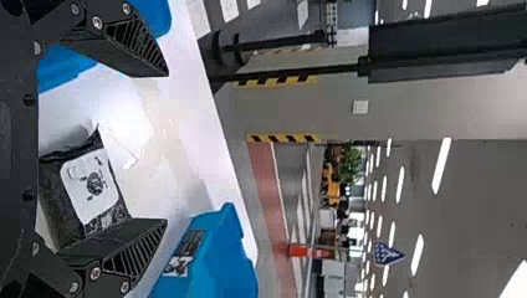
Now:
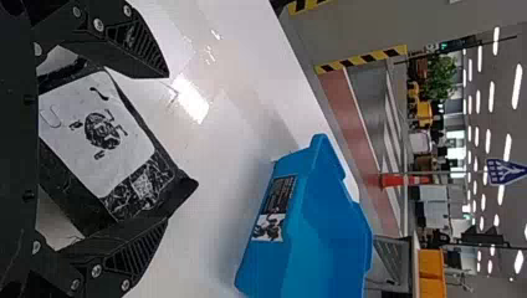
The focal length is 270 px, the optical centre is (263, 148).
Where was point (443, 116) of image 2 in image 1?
[348, 197]
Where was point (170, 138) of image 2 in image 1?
[124, 190]
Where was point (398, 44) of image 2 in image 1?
[314, 132]
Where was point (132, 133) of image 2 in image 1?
[109, 187]
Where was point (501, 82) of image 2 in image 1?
[391, 178]
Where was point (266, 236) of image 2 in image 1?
[175, 272]
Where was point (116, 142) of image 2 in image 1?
[100, 191]
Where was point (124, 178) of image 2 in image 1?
[98, 214]
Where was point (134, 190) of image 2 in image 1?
[101, 223]
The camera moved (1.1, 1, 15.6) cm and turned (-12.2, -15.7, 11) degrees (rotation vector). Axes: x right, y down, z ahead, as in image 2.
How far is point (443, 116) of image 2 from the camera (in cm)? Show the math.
Same point in image 1: (348, 197)
Lens distortion: small
With the camera's turn undone = (348, 197) rotated by (12.2, 15.7, -11) degrees = (441, 115)
Disparity in x = 441 - 443 = -2 px, too small to triangulate
Depth: about 806.1 cm
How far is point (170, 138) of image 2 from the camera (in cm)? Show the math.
Same point in image 1: (124, 190)
Lens distortion: small
With the camera's turn undone = (124, 190) rotated by (12.2, 15.7, -11) degrees = (213, 147)
Disparity in x = 213 - 170 = 43 px
Pixels from centre = 213 - 263 = -50 px
Depth = (focal length * move right - pixels from centre * move ahead) / disparity = (270 * 1.1 - (-50) * 15.6) / 43 = (297 - (-780)) / 43 = 1077 / 43 = 25.0 cm
